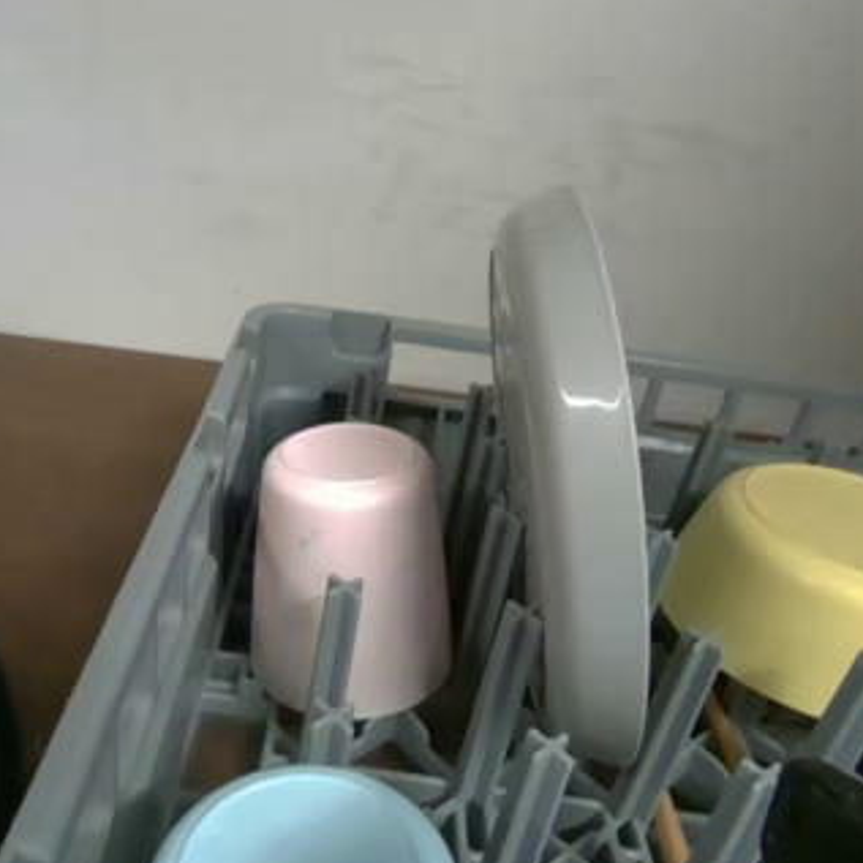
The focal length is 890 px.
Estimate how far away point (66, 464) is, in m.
0.479
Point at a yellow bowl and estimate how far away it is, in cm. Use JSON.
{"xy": [826, 573], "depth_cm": 28.9}
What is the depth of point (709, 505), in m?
0.335
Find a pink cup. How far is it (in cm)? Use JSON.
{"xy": [347, 477], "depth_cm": 28.2}
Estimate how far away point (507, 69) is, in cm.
52.4
